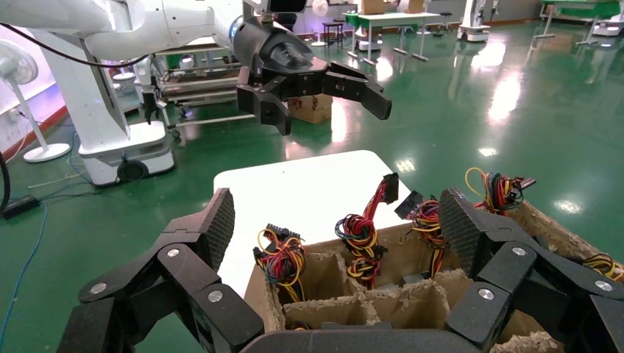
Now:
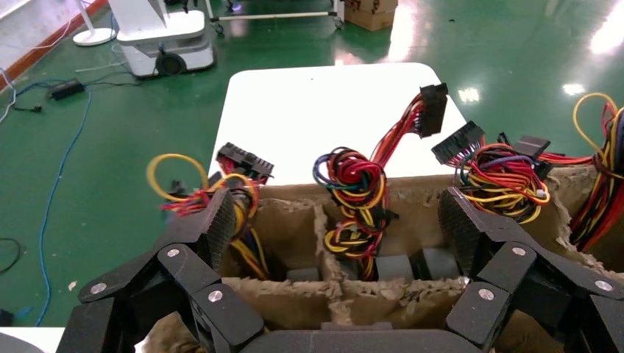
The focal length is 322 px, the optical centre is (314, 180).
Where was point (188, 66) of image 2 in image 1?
[150, 171]
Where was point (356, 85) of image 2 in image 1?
[320, 173]
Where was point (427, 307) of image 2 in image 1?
[414, 302]
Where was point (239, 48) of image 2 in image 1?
[197, 149]
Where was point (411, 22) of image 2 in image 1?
[345, 113]
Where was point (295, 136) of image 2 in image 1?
[281, 219]
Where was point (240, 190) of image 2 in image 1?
[297, 247]
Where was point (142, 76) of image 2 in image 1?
[103, 184]
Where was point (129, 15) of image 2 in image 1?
[92, 130]
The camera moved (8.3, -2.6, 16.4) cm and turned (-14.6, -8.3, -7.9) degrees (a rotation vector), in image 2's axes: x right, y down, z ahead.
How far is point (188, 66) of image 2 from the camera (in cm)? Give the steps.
Match in image 1: (150, 171)
Lens distortion: small
With the camera's turn undone = (150, 171) rotated by (14.6, 8.3, 7.9) degrees = (207, 70)
Shift in x = 207 − 188 = 19 px
Pixels from centre = 207 − 314 = -107 px
Depth = (focal length × move right − pixels from centre × move ahead) / shift = (322 × 8.3 − (-107) × 16.4) / 19 = (2672.6 − (-1754.8)) / 19 = 4427.4 / 19 = 233.0 cm
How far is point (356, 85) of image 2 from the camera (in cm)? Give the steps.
Match in image 1: (320, 173)
Lens distortion: small
With the camera's turn undone = (320, 173) rotated by (14.6, 8.3, 7.9) degrees = (375, 92)
Shift in x = 375 − 356 = 19 px
Pixels from centre = 375 − 314 = 61 px
Depth = (focal length × move right − pixels from centre × move ahead) / shift = (322 × 8.3 − 61 × 16.4) / 19 = (2672.6 − 1000.4) / 19 = 1672.2 / 19 = 88.0 cm
